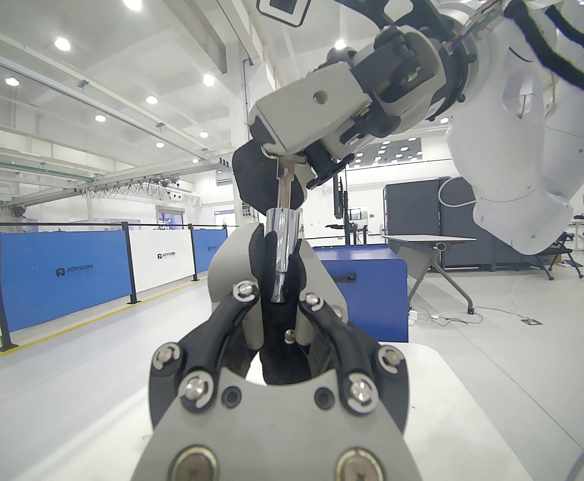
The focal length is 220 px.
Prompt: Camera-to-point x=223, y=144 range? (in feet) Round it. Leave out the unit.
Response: 19

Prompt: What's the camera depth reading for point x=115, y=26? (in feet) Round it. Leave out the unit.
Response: 9

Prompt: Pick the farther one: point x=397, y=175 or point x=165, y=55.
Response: point x=397, y=175

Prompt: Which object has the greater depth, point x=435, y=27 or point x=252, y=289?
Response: point x=435, y=27

